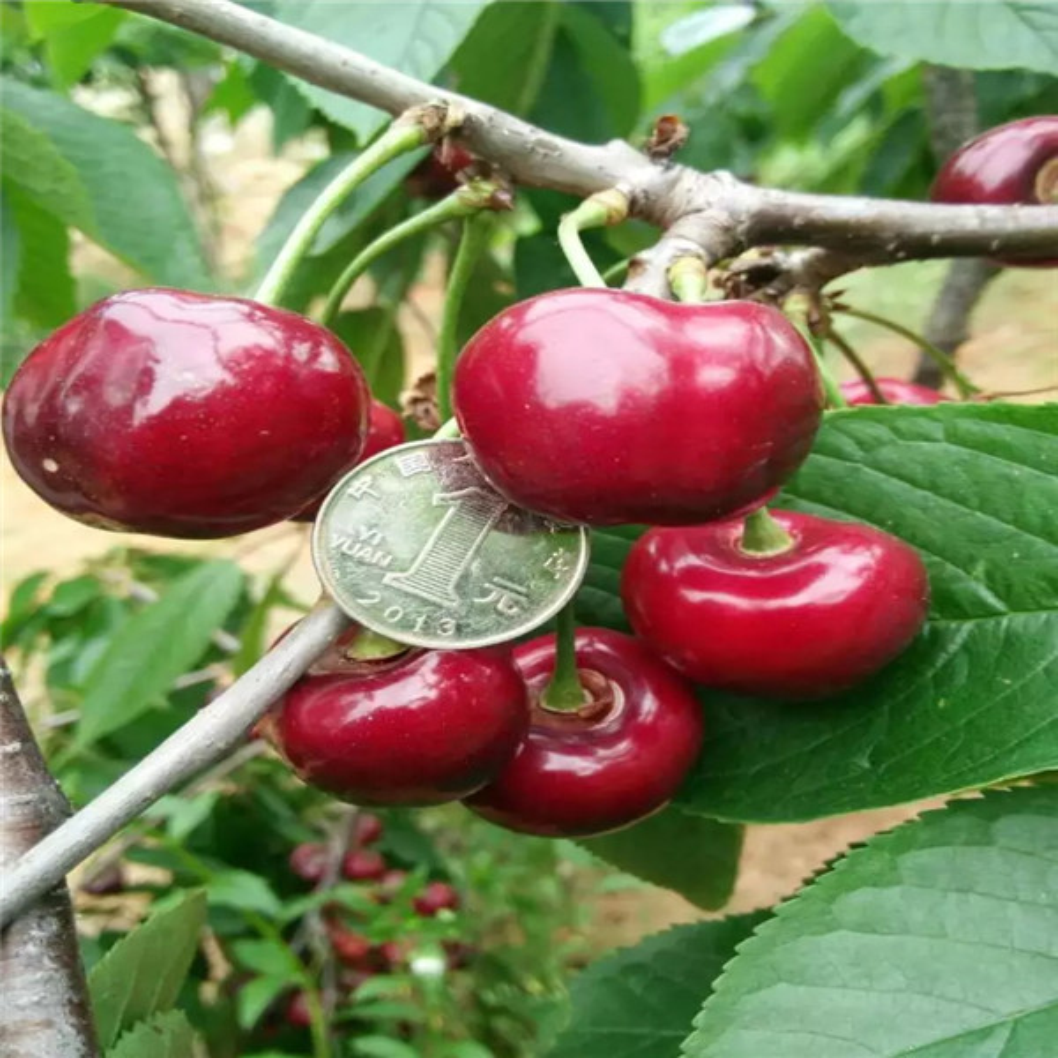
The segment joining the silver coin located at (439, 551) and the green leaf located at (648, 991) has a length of 3.8 inches.
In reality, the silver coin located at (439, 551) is 1.0 inches wide.
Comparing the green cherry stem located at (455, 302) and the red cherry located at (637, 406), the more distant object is the green cherry stem.
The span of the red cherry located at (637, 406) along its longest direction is 1.2 inches.
